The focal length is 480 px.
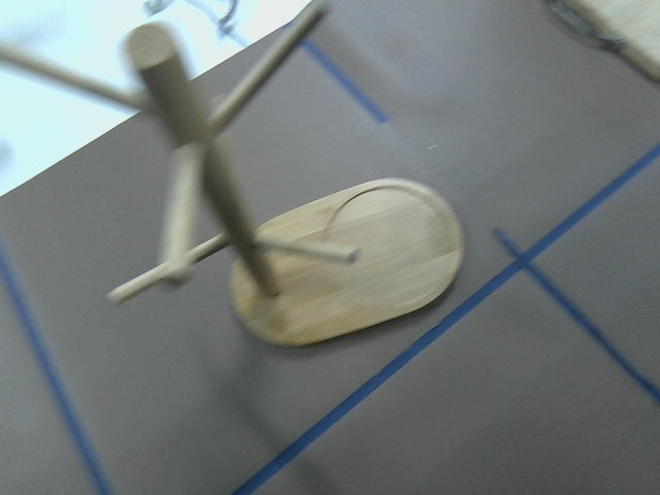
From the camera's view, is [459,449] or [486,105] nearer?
[459,449]

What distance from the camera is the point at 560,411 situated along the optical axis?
391mm

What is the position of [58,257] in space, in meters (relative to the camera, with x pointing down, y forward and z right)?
(0.007, 0.481, -0.273)

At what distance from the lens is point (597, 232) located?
45.1cm

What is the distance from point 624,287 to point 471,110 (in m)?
0.231

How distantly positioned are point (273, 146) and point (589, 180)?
32.2cm

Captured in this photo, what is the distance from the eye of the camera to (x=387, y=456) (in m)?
0.387

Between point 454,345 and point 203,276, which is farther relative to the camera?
point 203,276

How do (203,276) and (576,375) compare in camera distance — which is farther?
(203,276)

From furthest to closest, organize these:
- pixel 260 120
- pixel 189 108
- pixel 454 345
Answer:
pixel 260 120, pixel 454 345, pixel 189 108

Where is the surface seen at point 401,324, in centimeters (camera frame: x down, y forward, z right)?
(6.6, 43.0, 6.4)

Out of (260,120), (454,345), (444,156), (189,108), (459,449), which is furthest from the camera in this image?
(260,120)

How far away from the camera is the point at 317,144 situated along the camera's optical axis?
0.513 metres

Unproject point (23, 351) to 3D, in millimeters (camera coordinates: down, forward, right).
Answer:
(94, 444, -285)

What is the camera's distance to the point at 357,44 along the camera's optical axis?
565 millimetres

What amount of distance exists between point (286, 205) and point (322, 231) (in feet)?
0.164

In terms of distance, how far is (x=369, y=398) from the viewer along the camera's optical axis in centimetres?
40.6

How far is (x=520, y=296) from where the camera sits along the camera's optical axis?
16.98 inches

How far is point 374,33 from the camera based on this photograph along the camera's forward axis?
570 millimetres

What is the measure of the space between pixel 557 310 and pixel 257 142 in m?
0.341

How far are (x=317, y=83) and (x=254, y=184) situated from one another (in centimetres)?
14.6

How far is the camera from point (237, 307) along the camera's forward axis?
0.441 m

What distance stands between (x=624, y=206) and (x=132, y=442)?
1.628ft
